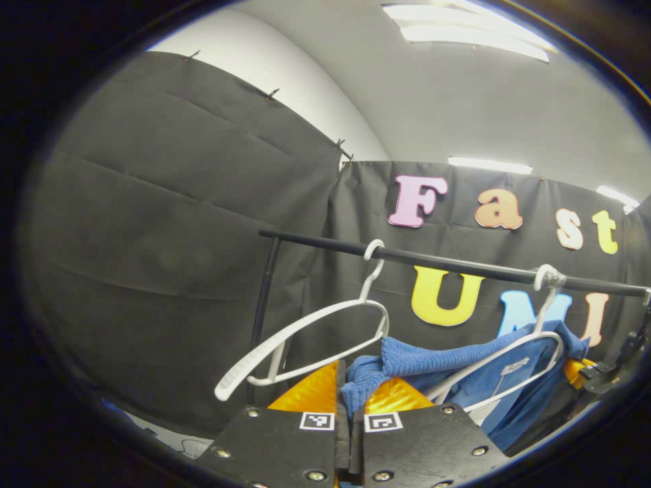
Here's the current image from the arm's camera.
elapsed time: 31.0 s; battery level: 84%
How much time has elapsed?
The elapsed time is 31.0 s.
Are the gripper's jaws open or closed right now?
The gripper looks closed or nearly closed, with its fingers around the blue fabric.
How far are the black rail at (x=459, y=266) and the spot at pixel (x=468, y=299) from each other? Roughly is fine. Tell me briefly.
Roughly 26 inches.
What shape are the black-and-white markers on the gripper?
Roughly square
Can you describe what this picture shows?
A fisheye view from a gripper shows a blue garment and white hangers on a dark rack, with colorful letters spelling "Fast UMI" on a black backdrop.
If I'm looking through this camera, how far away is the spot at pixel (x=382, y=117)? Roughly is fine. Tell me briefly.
Around 87 inches.
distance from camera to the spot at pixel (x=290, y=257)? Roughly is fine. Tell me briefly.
Maybe 40 inches.
